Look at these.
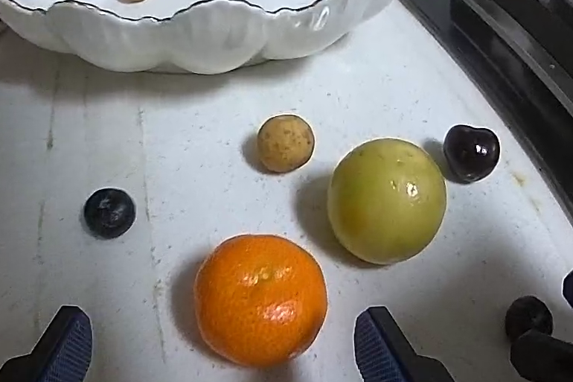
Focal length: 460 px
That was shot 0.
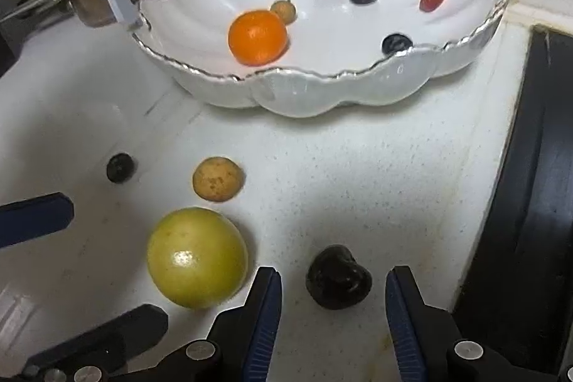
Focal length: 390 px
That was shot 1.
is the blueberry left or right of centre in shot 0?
left
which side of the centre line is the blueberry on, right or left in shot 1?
left
